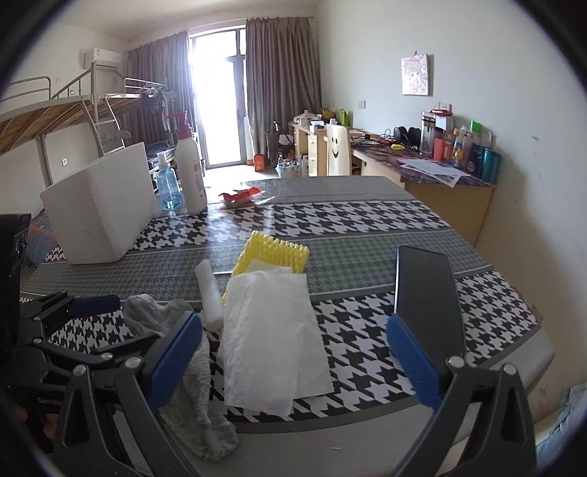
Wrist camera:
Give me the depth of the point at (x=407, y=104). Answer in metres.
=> Approximately 1.13m
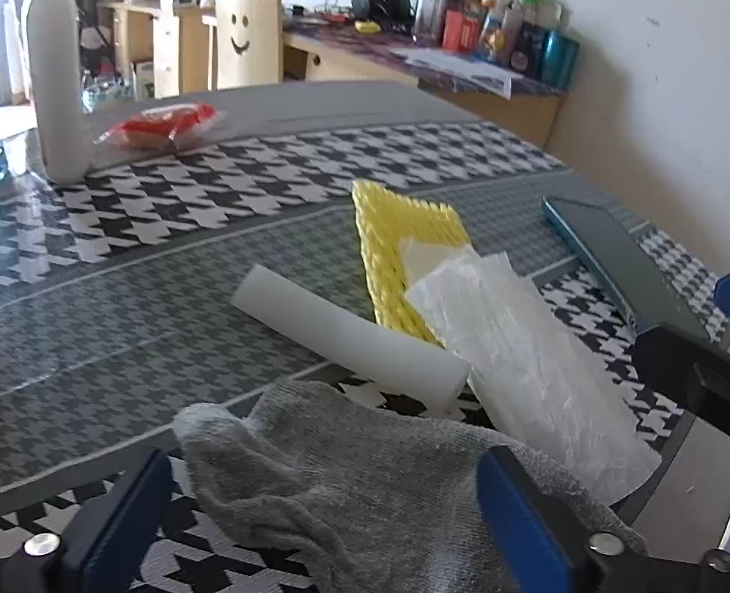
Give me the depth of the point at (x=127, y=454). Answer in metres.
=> Approximately 0.13m
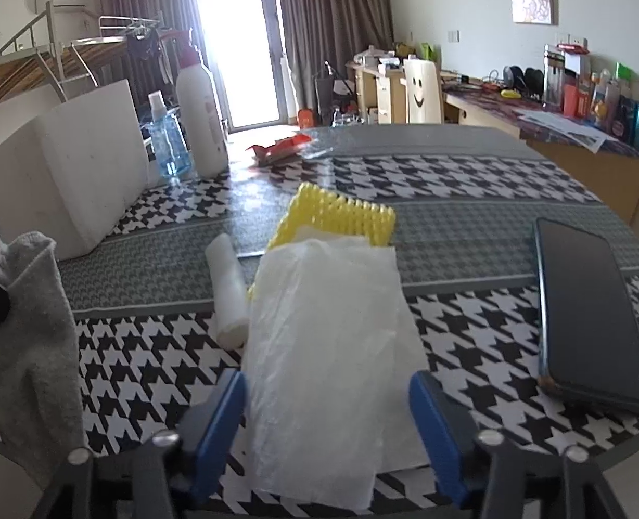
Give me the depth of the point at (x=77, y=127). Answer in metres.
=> Approximately 0.23m
